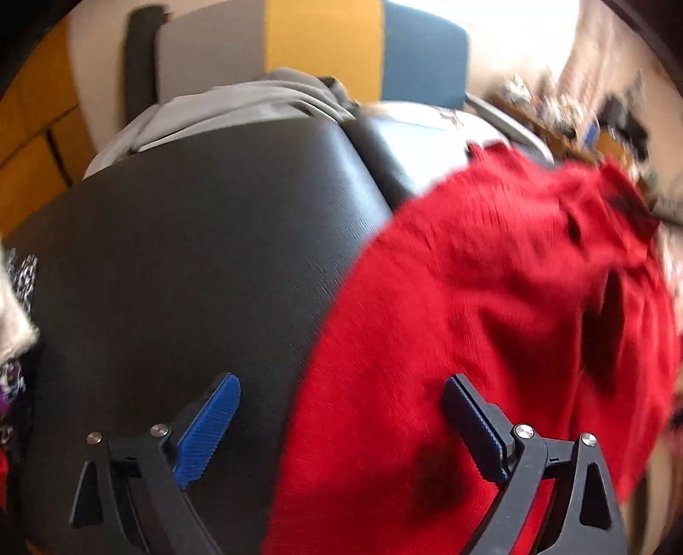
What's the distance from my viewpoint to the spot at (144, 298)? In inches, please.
5.5
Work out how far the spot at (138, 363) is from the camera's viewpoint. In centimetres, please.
11.6
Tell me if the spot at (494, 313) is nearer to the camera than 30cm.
Yes
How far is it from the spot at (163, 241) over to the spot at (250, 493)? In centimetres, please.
18.5
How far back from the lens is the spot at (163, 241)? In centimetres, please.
17.0
